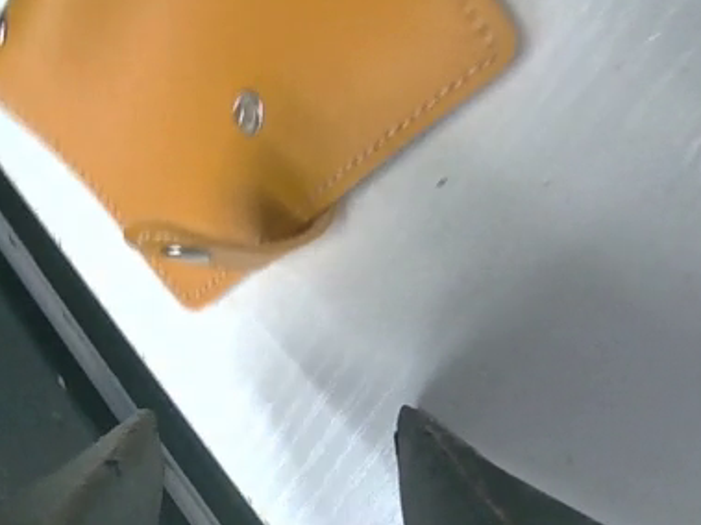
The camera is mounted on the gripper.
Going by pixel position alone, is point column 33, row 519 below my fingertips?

Yep.

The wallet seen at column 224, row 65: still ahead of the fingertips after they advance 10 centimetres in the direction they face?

Nope.

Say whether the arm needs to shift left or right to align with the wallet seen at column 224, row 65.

left

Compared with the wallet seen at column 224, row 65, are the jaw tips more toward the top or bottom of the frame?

Bottom.

